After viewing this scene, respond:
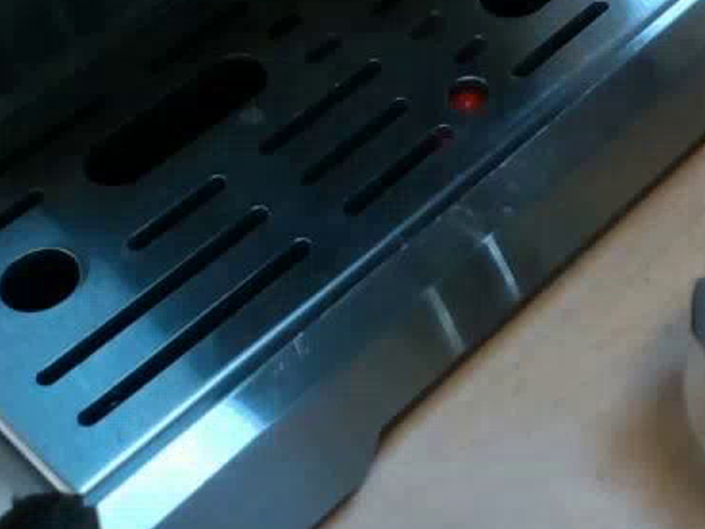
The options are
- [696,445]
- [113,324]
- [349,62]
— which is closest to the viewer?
[113,324]

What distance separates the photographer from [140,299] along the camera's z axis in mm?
271

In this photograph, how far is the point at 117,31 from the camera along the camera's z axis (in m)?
0.329

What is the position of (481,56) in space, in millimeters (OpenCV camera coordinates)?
(34, -55, 308)

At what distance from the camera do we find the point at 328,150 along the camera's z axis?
0.964 ft

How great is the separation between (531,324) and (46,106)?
5.66 inches

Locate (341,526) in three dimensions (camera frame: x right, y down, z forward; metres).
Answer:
(-0.003, 0.066, 0.291)

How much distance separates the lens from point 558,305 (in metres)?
0.325

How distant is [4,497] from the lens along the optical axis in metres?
0.244

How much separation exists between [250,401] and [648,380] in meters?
0.114

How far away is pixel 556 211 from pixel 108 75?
12.7 centimetres

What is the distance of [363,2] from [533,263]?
3.58 inches

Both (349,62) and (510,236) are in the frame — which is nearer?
(510,236)

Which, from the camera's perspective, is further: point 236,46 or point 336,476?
point 236,46

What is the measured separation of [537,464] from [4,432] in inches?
5.11

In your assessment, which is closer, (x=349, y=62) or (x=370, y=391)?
(x=370, y=391)

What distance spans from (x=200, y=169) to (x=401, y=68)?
2.38 inches

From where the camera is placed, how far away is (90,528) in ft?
0.378

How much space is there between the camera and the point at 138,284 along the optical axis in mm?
273

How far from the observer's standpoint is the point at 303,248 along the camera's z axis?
27.8 centimetres

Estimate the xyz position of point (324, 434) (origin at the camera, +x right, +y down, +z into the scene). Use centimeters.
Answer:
(-0.6, 3.9, 26.4)

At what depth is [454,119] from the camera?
0.295m

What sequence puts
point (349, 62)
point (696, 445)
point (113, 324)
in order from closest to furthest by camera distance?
point (113, 324), point (696, 445), point (349, 62)
